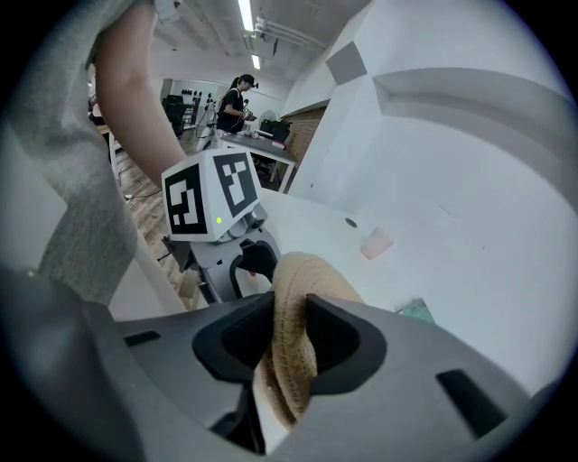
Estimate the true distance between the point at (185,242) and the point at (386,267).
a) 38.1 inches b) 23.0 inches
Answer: b
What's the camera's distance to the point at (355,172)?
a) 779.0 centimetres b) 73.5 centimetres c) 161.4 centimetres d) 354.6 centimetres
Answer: b
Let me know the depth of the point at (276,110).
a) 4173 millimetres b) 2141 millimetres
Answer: a
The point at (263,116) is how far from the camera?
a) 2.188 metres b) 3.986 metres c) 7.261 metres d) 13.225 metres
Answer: b
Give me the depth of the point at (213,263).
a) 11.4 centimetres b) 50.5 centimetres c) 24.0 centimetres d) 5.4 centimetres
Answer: a
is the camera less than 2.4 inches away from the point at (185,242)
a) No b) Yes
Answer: a
